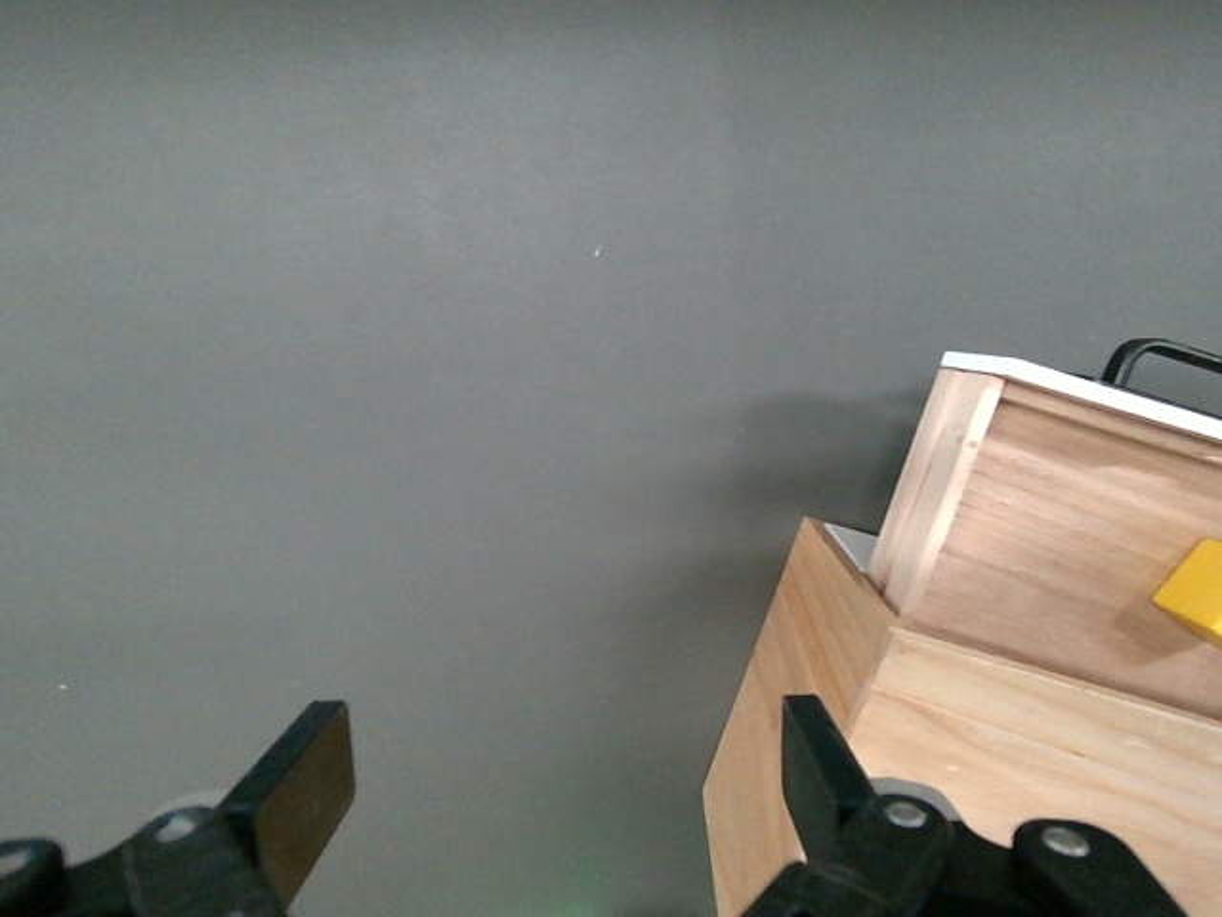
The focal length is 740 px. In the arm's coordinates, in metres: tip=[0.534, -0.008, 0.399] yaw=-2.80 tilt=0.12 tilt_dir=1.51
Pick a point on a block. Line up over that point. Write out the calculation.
Block: at (1192, 591)
Going straight down, the gripper lands at: (628, 443)
Gap right in the picture ≈ 0.325 m
Gap up in the picture ≈ -0.064 m
Picture right, in the arm's axes = (cos(yaw), sin(yaw)) = (cos(-2.80), sin(-2.80)) = (-0.942, -0.335)
Picture up, in the arm's axes = (-sin(yaw), cos(yaw)) = (0.335, -0.942)
Move = gap right × picture right + gap up × picture up = 0.325 × (-0.942, -0.335) + (-0.064) × (0.335, -0.942) = (-0.328, -0.049) m
New position = tip + move = (0.534, -0.008) + (-0.328, -0.049) = (0.206, -0.057) m
Length of the move = √((-0.328)² + (-0.049)²) = 0.332 m
Already lined up (within 0.02 m)? 0.332 ≥ 0.02, so no
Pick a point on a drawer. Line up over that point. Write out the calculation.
Drawer: at (1032, 518)
Going straight down, the gripper lands at: (628, 443)
Gap right in the picture ≈ 0.243 m
Gap up in the picture ≈ -0.027 m
Picture right, in the arm's axes = (cos(yaw), sin(yaw)) = (cos(-2.80), sin(-2.80)) = (-0.942, -0.335)
Picture up, in the arm's axes = (-sin(yaw), cos(yaw)) = (0.335, -0.942)
Move = gap right × picture right + gap up × picture up = 0.243 × (-0.942, -0.335) + (-0.027) × (0.335, -0.942) = (-0.238, -0.056) m
New position = tip + move = (0.534, -0.008) + (-0.238, -0.056) = (0.296, -0.064) m
Length of the move = √((-0.238)² + (-0.056)²) = 0.244 m
Already lined up (within 0.02 m)? 0.244 ≥ 0.02, so no
